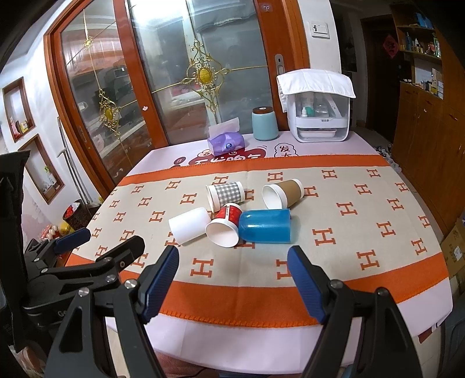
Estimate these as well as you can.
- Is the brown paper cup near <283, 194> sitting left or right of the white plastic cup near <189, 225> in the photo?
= right
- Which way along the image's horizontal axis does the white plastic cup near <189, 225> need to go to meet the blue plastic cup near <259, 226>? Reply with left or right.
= right
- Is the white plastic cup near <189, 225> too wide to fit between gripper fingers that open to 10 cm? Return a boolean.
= False
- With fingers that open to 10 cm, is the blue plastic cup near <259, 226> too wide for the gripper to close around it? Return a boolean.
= False
